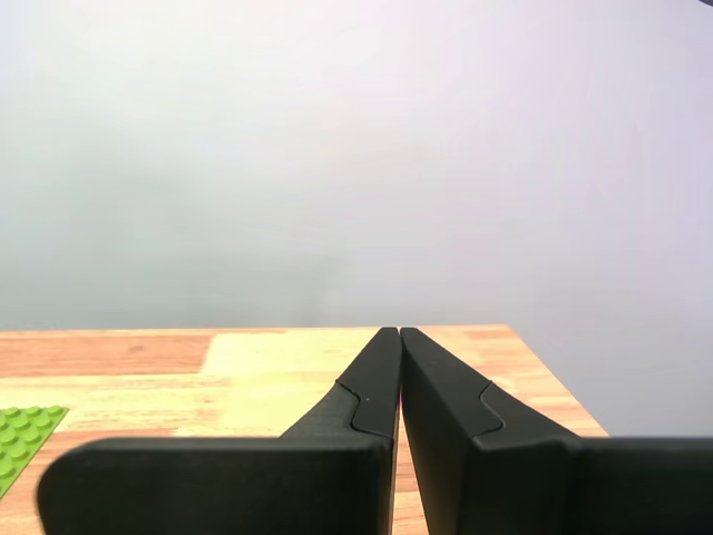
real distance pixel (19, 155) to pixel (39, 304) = 13.1 inches
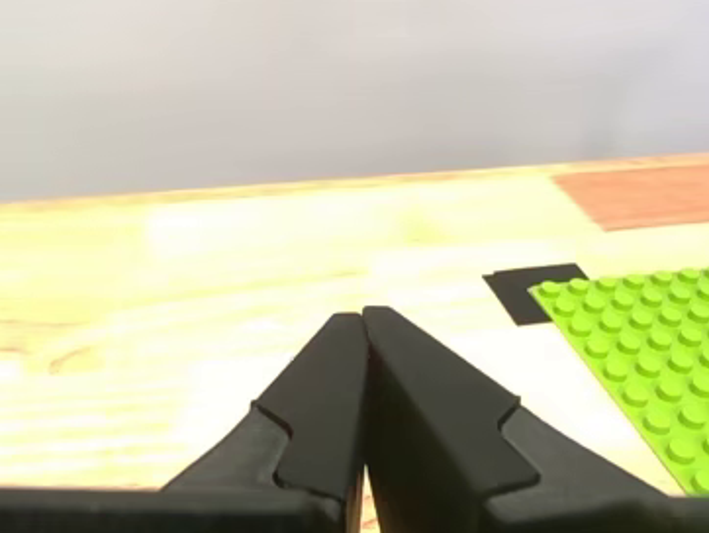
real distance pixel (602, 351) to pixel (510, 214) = 5.3 inches
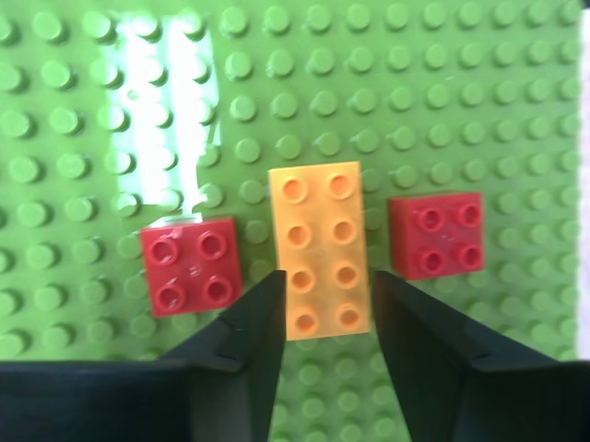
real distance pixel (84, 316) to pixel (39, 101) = 3.2 inches
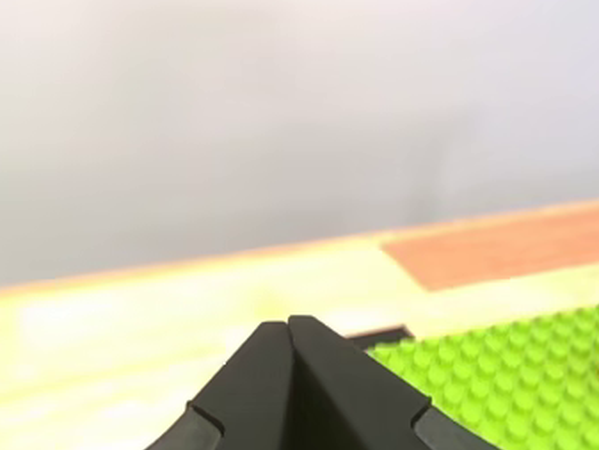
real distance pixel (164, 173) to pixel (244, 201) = 5.4 inches
